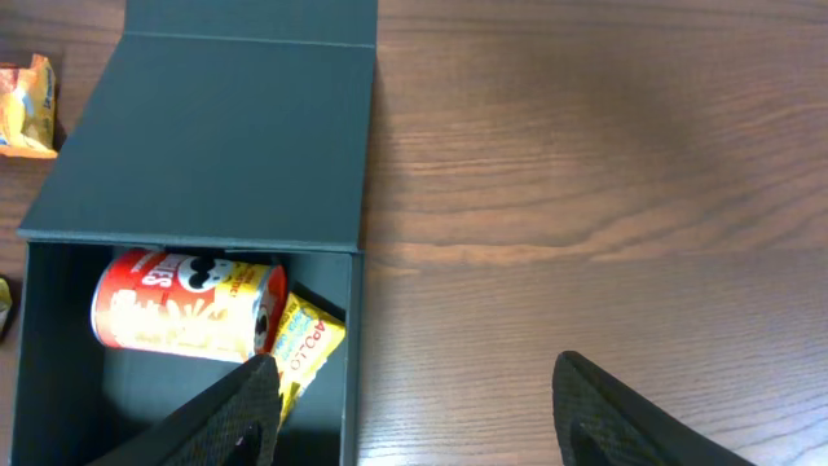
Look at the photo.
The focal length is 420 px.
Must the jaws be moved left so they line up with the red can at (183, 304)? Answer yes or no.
yes
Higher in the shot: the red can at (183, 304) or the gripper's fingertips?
the red can at (183, 304)
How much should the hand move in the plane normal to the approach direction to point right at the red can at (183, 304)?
left: 141mm, down: 78mm
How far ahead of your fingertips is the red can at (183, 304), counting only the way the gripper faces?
143mm
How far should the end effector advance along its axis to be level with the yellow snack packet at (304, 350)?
169mm
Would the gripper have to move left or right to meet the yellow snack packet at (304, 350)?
left
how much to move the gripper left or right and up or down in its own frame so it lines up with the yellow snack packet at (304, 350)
left: 78mm, down: 134mm
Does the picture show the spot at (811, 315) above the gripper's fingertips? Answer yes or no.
yes
